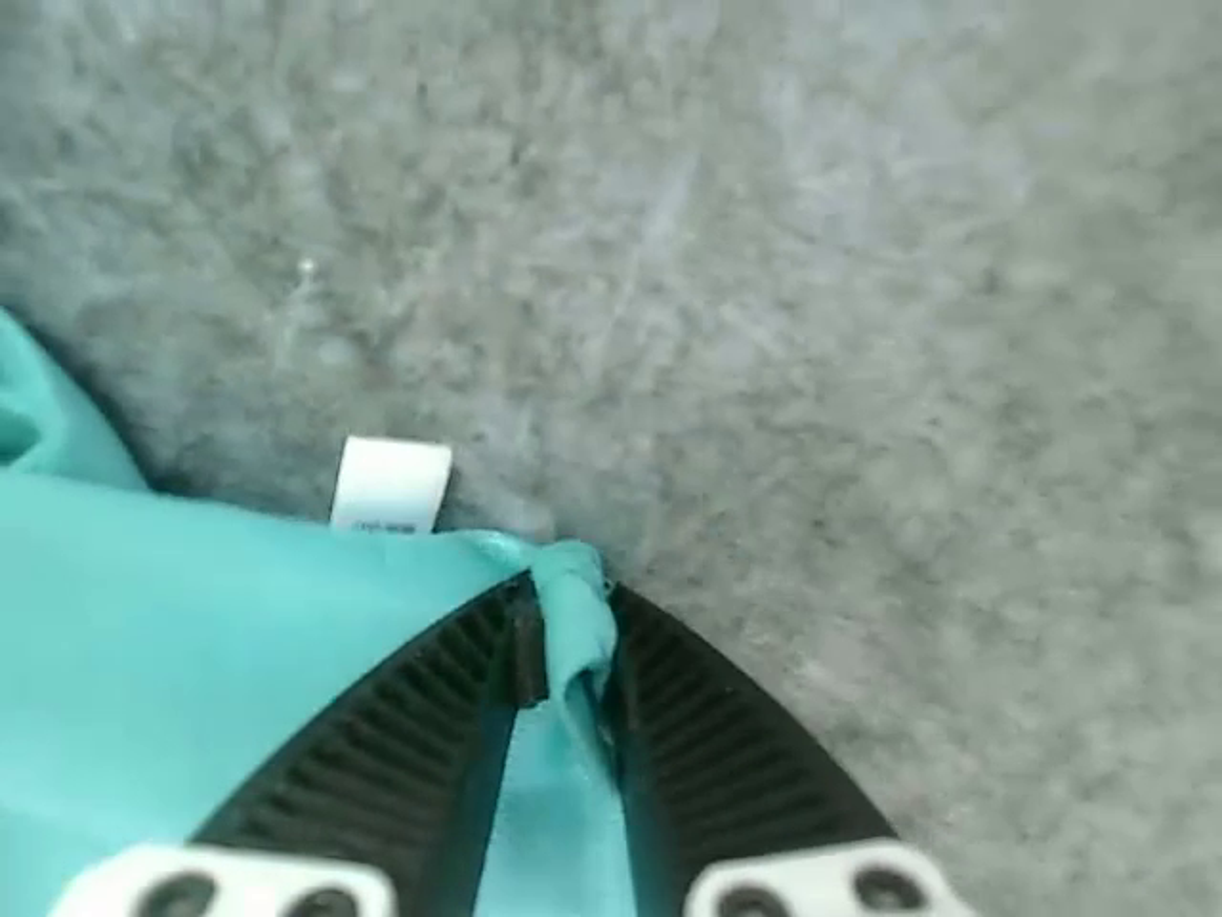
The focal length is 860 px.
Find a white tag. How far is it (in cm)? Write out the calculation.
Location: (390, 482)
Endpoints: (336, 480), (446, 491)
Apparent size = sqrt((446 - 336)^2 + (491 - 480)^2) = 111 px
Actual size: about 1.5 cm
Distance = focal length * actual size / apparent size = 860 * 1.5 / 111 = 11.6 cm
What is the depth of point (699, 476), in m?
0.116
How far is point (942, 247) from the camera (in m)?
0.099
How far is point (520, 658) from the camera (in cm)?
11.7
